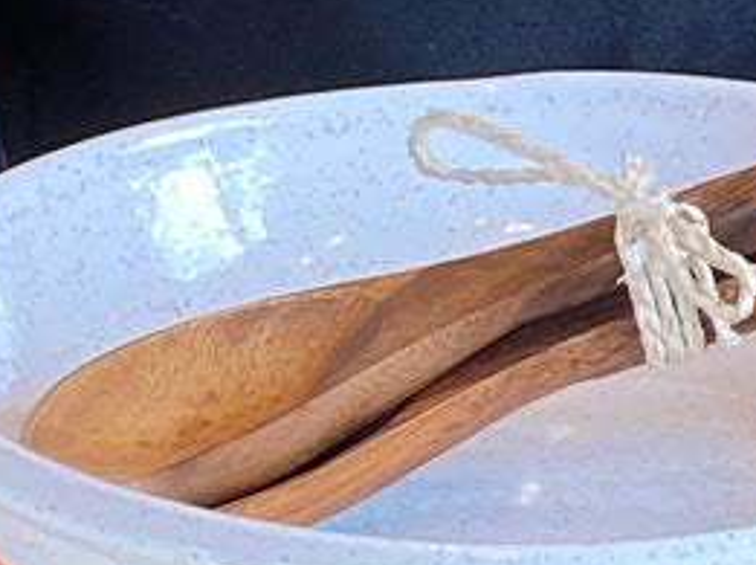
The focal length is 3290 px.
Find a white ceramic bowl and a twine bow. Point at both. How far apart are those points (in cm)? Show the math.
White ceramic bowl: pixel (560, 491), depth ≈ 78.7 cm
Twine bow: pixel (641, 239), depth ≈ 73.8 cm
Offset in the image plane ≈ 6.2 cm
Depth offset = 78.7 - 73.8 = 4.9 cm
Straight-line distance = sqrt(offset in the image plane^2 + depth offset^2) = sqrt(6.2^2 + 4.9^2) = 7.9 cm
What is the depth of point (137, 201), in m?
0.829
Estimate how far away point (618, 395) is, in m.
0.820
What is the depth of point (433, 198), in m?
0.860
